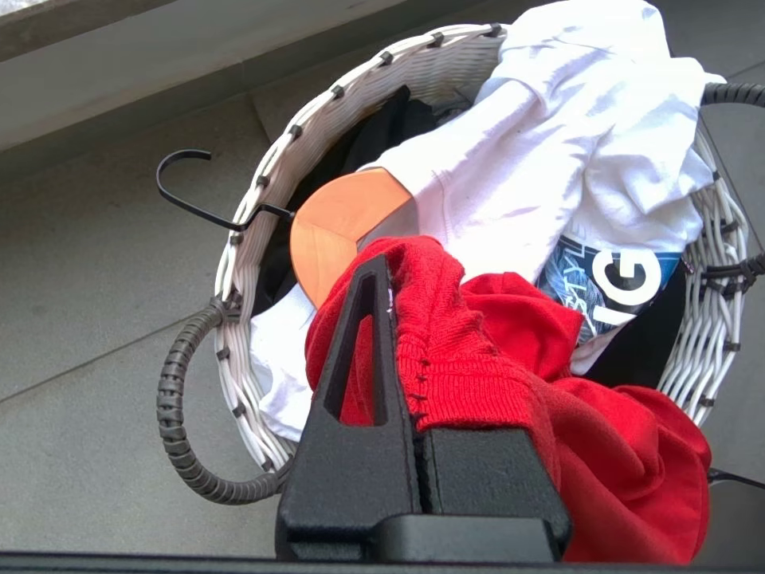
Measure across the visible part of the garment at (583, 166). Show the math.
Physical span ≈ 18.2 cm
Opposite edges: (492, 74), (677, 261)
Apparent span = sqrt((677 - 492)^2 + (261 - 74)^2) = 263 px
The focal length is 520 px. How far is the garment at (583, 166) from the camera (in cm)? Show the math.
Depth = focal length * physical span / apparent span = 520 * 18.2 / 263 = 36.0 cm
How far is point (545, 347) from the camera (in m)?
0.28
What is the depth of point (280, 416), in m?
0.34
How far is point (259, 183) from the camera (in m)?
0.34
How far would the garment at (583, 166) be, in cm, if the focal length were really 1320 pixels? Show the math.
Depth = focal length * physical span / apparent span = 1320 * 18.2 / 263 = 91.3 cm
